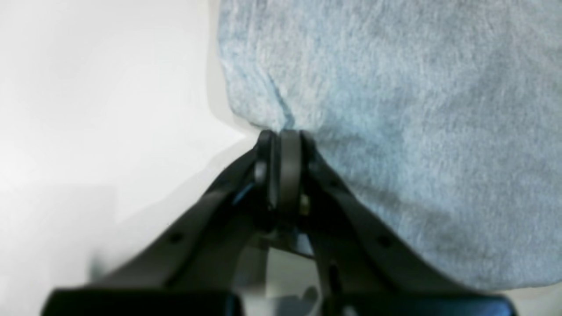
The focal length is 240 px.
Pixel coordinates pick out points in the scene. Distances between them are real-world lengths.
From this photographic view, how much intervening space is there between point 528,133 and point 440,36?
80 millimetres

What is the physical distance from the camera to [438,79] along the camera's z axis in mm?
132

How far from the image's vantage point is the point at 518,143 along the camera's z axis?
5.54 inches

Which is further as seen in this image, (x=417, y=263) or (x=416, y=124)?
(x=416, y=124)

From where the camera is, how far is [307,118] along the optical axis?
122 mm

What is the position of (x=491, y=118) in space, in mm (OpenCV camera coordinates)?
(120, -25, 138)

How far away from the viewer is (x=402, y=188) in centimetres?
13.2

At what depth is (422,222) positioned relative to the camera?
135 mm

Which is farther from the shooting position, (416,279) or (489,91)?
(489,91)

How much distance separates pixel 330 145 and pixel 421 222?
69 mm

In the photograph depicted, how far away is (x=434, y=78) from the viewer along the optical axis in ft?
0.432

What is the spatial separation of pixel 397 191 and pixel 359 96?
0.183 ft

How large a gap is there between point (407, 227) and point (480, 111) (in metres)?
0.080

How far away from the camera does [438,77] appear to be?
132 mm

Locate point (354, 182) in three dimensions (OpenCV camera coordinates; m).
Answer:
(0.037, 0.012, 0.129)

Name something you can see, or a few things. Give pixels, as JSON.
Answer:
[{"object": "T-shirt", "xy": [394, 109]}]

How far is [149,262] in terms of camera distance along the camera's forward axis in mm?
54

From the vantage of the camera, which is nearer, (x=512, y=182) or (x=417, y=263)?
(x=417, y=263)
